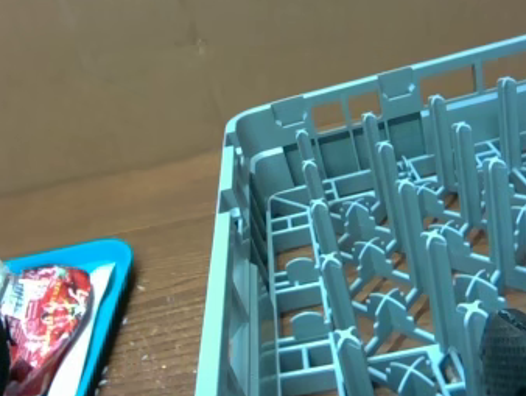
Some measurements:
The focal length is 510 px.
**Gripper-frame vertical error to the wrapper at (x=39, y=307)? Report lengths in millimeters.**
Move 199 millimeters down.

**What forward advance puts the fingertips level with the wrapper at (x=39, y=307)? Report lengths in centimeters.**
22.7 centimeters in the pointing direction.

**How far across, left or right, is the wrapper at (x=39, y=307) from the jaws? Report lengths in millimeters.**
About 158 millimeters to the left, I think.

